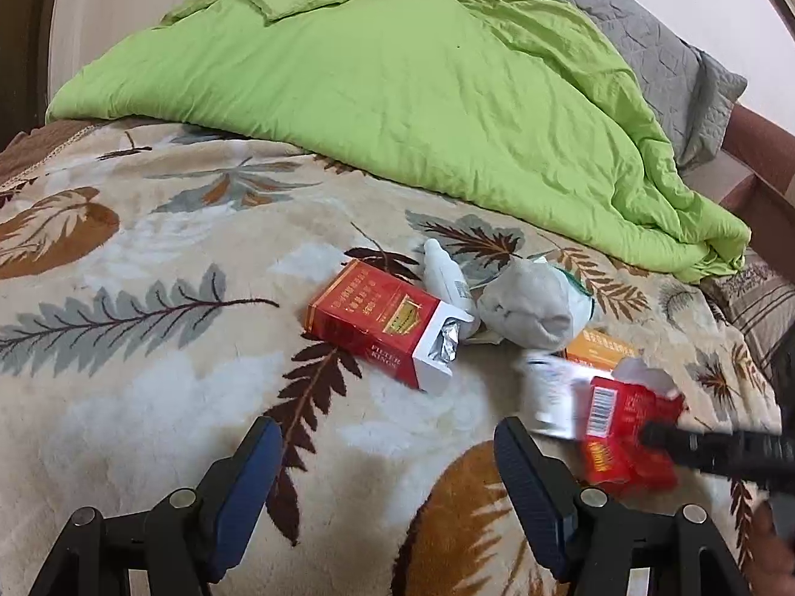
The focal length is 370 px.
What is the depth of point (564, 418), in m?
0.199
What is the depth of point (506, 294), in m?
0.221
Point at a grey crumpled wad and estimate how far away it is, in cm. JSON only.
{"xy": [530, 309], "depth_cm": 20.8}
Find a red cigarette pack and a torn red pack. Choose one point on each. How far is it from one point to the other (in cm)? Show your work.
Red cigarette pack: pixel (379, 324), depth ≈ 20.6 cm
Torn red pack: pixel (627, 437), depth ≈ 17.7 cm
Difference in the image plane ≈ 15.7 cm
Depth difference = 20.6 - 17.7 = 2.9 cm
Total distance = √(difference in the image plane² + depth difference²) = √(15.7² + 2.9²) = 16.0 cm
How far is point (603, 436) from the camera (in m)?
0.182
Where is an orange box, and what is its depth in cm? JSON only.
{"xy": [598, 348], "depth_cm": 25.5}
